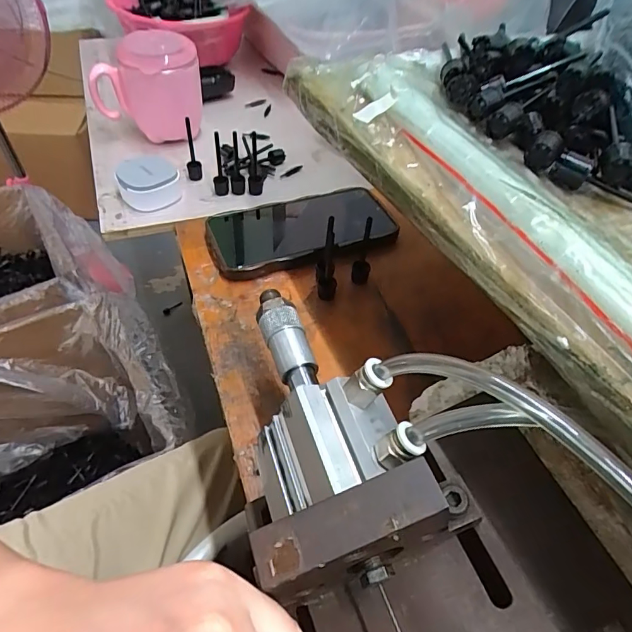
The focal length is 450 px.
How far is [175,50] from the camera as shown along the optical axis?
0.451 m

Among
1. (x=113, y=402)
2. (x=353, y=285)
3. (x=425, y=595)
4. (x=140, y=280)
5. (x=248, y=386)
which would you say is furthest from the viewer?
(x=140, y=280)

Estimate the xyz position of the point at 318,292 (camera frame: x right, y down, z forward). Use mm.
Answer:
(2, -18, 360)

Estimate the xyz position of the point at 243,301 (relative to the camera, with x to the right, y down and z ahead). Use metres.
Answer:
(-0.058, -0.011, 0.358)

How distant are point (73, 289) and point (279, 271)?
0.520 metres

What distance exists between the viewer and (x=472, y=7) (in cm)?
54.8

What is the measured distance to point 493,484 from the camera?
0.731ft

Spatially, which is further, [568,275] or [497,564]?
[497,564]

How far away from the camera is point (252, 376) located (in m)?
0.314

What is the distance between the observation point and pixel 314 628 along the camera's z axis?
0.663 ft

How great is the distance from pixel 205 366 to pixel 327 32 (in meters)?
0.847

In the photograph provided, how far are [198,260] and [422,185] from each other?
22.5 centimetres

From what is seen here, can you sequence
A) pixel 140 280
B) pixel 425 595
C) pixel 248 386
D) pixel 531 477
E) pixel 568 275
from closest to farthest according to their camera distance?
pixel 568 275, pixel 425 595, pixel 531 477, pixel 248 386, pixel 140 280

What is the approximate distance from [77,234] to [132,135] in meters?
0.530

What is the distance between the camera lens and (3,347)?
659mm

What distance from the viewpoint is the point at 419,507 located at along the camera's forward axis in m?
0.156

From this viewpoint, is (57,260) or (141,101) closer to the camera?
(141,101)

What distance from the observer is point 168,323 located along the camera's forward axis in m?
1.238

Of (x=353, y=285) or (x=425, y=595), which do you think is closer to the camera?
(x=425, y=595)

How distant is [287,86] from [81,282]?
1.899ft

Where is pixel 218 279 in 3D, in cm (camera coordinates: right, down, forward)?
(-8.1, -3.0, 37.1)

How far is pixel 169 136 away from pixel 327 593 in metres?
0.479

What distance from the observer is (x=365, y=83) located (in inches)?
10.88
